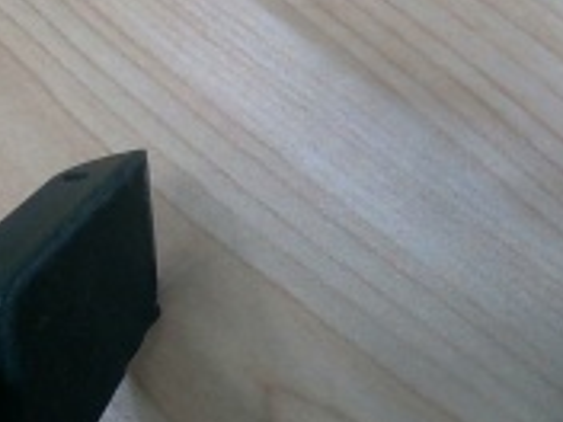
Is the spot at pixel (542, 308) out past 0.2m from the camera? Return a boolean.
False
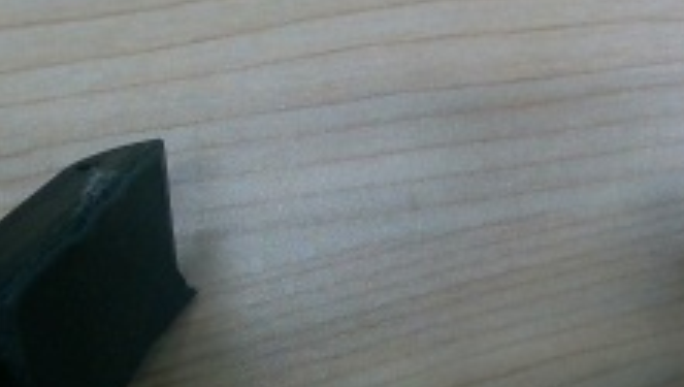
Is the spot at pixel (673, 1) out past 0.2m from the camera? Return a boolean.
False
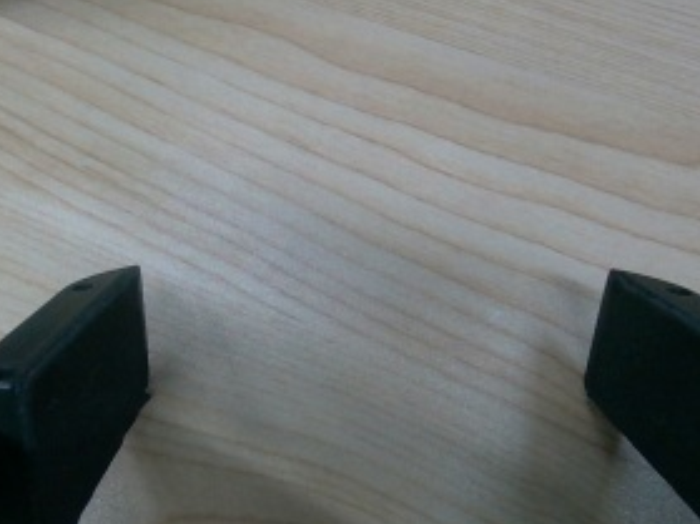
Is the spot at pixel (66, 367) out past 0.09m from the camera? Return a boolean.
False
